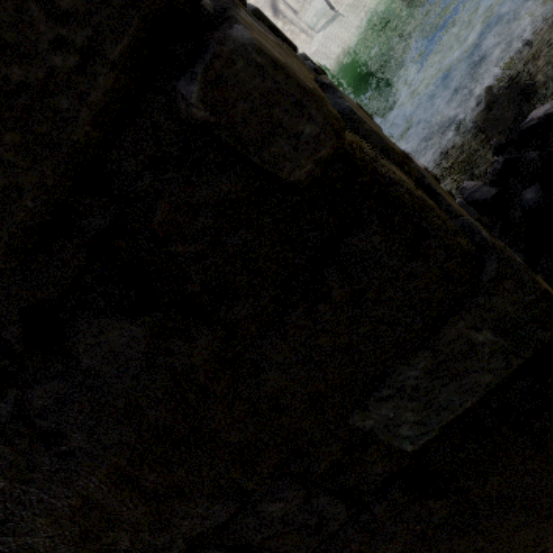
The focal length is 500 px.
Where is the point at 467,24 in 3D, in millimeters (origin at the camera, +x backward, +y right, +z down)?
(-15594, 6217, -8020)

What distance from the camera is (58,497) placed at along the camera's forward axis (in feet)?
5.05

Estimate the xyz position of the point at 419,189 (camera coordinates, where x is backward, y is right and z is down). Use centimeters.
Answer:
(-161, 48, -28)

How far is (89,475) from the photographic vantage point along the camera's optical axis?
59.3 inches

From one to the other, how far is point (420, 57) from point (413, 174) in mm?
18044

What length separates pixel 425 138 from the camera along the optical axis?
1358 centimetres

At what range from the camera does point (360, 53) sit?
23.2m

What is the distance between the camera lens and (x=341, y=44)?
25.6m

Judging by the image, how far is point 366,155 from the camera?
50.4 inches

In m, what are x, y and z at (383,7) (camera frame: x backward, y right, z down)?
(-23.44, 5.22, -12.57)

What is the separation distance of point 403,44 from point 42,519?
842 inches

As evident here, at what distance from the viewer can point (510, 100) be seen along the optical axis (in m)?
9.72

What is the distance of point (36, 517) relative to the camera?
5.16 ft

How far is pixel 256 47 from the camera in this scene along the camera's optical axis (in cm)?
96
